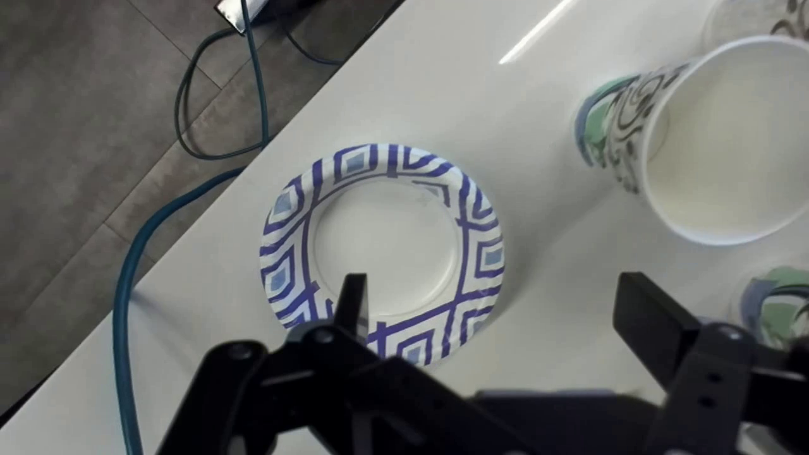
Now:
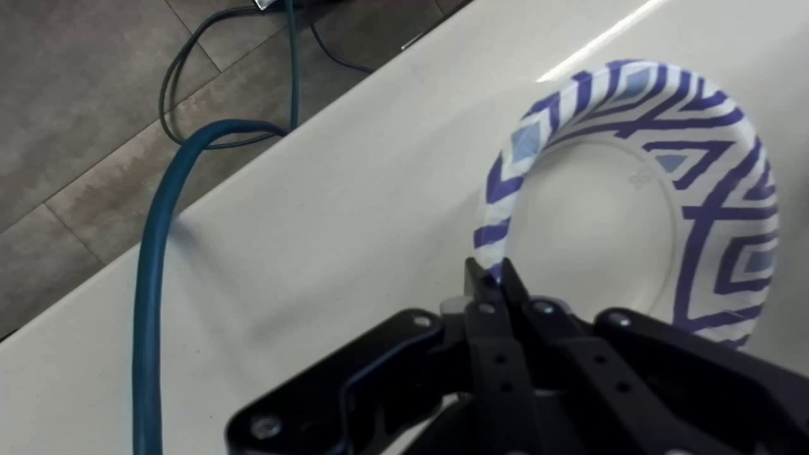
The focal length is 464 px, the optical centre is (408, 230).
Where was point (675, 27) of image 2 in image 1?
[418, 126]
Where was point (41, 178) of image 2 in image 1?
[97, 203]
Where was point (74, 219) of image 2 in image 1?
[129, 233]
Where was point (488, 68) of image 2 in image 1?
[299, 174]
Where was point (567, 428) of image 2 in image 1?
on the gripper
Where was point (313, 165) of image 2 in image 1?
[205, 248]
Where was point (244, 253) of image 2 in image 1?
[178, 304]
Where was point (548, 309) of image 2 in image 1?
on the gripper
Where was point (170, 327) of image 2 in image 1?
[147, 350]
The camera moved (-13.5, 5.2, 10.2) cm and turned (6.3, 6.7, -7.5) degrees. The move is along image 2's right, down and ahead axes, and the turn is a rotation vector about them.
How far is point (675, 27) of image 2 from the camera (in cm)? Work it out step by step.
Match in image 1: (418, 126)
Lens distortion: small
With the camera's turn undone = (418, 126) rotated by (-6.3, -6.7, 7.5) degrees = (374, 177)
Parallax in x = 374 − 675 = -301 px
Pixels from centre = 374 − 408 = -34 px
Depth = (focal length × move right − pixels from centre × move ahead) ÷ parallax = (464 × (-13.5) − (-34) × 10.2) ÷ (-301) = (-6264 − (-346.8)) ÷ (-301) = -5917.2 ÷ (-301) = 19.7 cm
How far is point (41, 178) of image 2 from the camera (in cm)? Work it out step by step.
Match in image 1: (97, 203)
Lens distortion: small
With the camera's turn undone = (97, 203) rotated by (-6.3, -6.7, 7.5) degrees = (17, 206)
Parallax in y = 206 − 178 = 28 px
Pixels from centre = 206 − 230 = -24 px
Depth = (focal length × move down − pixels from centre × move ahead) ÷ parallax = (464 × 5.2 − (-24) × 10.2) ÷ 28 = (2412.8 − (-244.8)) ÷ 28 = 2657.6 ÷ 28 = 94.9 cm
